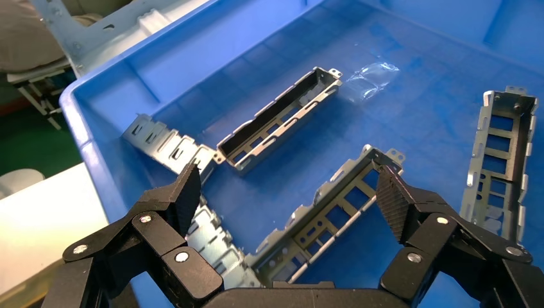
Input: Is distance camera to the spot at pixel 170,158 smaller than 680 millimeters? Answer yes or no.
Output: yes
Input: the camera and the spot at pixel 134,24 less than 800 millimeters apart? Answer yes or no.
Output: yes
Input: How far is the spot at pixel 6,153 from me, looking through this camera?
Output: Roughly 1847 millimeters.
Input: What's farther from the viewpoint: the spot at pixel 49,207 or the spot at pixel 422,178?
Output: The spot at pixel 49,207 is the more distant one.
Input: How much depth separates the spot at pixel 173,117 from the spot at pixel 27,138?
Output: About 1598 millimeters.
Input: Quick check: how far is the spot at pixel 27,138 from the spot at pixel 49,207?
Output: Estimated: 1815 millimeters.
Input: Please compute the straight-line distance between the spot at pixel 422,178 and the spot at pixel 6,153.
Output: Around 2498 millimeters.
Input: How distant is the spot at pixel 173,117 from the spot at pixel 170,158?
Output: Best guess: 68 millimeters.
